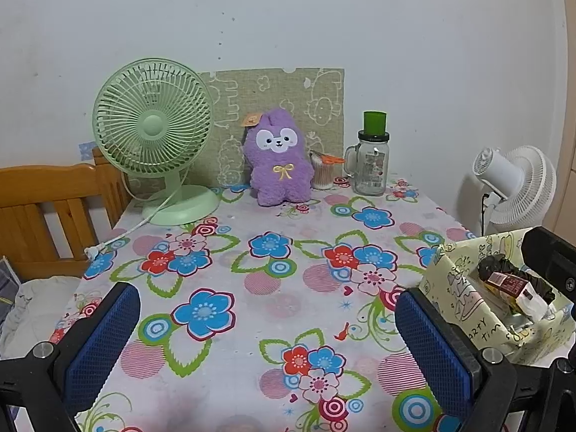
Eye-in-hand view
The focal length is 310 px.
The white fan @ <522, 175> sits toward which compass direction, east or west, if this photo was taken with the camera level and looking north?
east
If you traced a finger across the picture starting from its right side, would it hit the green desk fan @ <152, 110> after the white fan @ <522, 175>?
yes
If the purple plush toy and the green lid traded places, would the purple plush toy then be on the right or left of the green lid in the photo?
right
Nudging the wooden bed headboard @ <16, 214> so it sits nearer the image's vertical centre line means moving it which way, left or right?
right
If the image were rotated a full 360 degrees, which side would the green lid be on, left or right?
right
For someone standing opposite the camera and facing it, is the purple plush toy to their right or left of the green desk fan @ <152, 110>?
left
